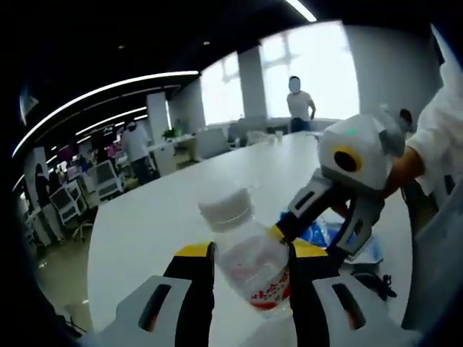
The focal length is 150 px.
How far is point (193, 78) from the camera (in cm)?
389.8
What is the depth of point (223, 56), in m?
2.859
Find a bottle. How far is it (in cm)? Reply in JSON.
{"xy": [251, 258], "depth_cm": 8.9}
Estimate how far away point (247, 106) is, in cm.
298.1
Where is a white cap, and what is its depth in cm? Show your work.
Location: (226, 210)
Edges: (204, 218), (250, 200)
Size in the image = √((250 − 204)² + (218 − 200)²) = 49 px
Physical size ≈ 3.1 cm
Depth = focal length × physical size ÷ size in the image = 150 × 3.1 ÷ 49 = 9.5 cm
